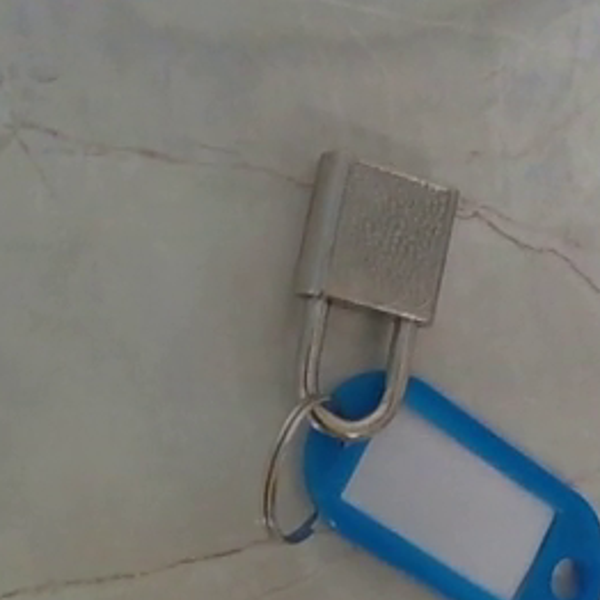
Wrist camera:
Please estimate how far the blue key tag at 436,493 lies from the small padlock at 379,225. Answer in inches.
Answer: 1.4 inches
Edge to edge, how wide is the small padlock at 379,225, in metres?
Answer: 0.017 metres
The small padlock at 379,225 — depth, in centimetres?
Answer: 10.8 centimetres
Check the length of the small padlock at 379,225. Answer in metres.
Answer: 0.032 metres
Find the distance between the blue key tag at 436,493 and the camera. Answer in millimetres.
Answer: 118 millimetres
